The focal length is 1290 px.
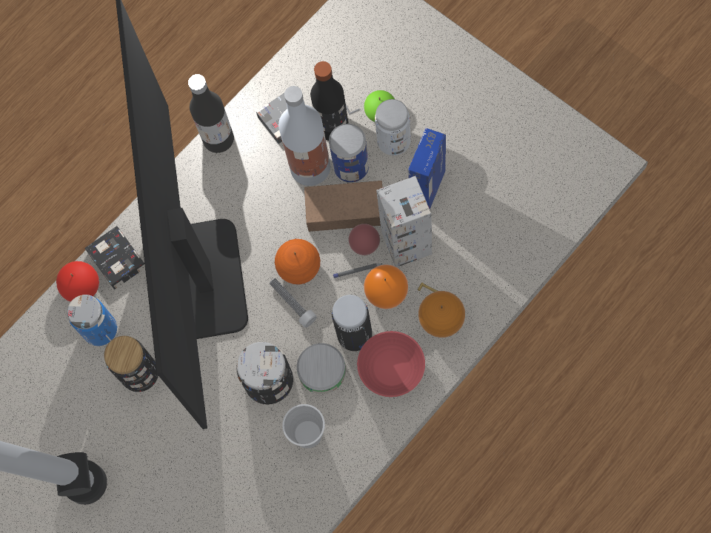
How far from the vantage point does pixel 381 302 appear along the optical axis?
2259 millimetres

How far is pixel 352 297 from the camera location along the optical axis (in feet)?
7.110

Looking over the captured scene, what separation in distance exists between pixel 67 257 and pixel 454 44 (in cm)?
119.5

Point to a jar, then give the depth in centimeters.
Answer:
[131,363], 216.4 centimeters

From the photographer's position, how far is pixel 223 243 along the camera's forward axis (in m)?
2.360

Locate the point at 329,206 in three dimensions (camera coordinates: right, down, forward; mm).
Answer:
(-48, -109, 2334)

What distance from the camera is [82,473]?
83.99 inches

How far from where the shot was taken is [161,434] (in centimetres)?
226.0

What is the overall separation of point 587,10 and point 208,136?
1335mm

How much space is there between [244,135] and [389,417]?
609mm

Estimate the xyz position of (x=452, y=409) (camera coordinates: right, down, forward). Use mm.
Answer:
(225, 331, 2976)

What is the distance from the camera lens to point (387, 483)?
2929mm

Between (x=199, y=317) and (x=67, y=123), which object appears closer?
(x=199, y=317)

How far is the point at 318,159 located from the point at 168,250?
388 millimetres

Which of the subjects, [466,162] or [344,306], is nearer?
[344,306]

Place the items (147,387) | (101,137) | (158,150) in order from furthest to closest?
1. (101,137)
2. (147,387)
3. (158,150)

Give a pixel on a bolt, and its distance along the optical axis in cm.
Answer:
[294, 304], 230.1 cm

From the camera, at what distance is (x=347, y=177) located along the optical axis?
7.772 feet

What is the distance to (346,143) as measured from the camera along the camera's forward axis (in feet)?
7.508
